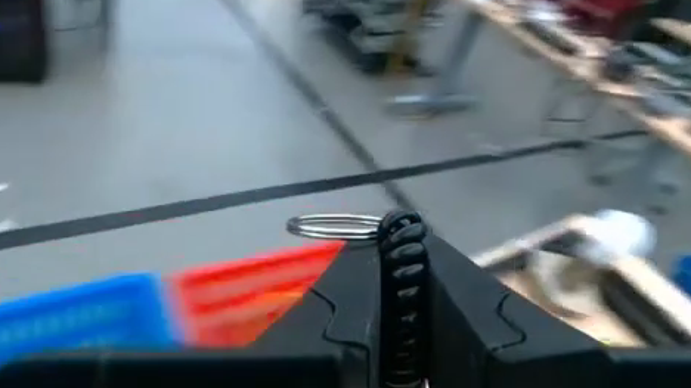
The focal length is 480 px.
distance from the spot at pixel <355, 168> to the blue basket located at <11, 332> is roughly 202 centimeters
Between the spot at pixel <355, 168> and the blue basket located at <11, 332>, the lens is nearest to the blue basket located at <11, 332>.
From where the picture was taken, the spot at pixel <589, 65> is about 184 centimeters away.
